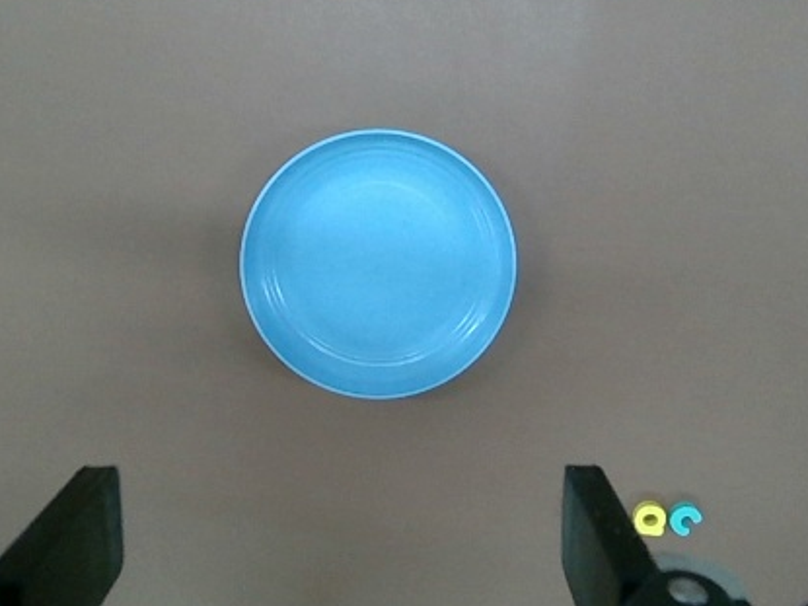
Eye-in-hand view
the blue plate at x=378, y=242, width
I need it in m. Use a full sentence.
To fit around the blue plate at x=378, y=242, the fingers should spread 0.197m.

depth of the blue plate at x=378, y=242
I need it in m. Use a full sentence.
From the lens, the blue plate at x=378, y=242 is about 0.558m away.

